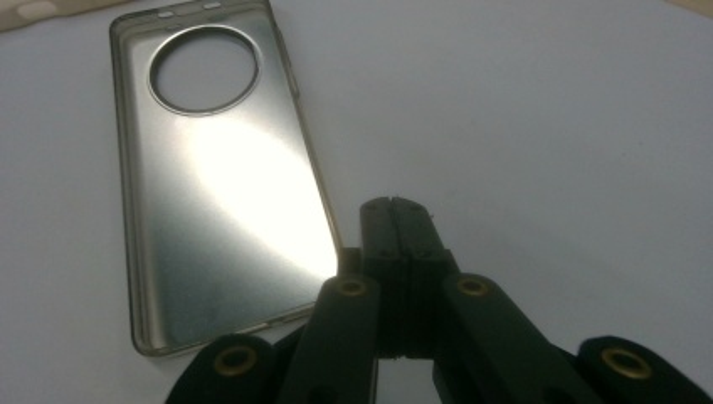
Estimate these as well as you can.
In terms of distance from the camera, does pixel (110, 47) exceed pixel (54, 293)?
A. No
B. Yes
B.
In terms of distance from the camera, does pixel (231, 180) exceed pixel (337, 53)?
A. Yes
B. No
B.
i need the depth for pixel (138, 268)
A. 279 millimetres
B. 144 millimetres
B.
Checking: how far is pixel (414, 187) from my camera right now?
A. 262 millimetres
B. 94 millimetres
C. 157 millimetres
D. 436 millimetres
C.
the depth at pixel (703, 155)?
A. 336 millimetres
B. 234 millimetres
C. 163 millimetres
C.
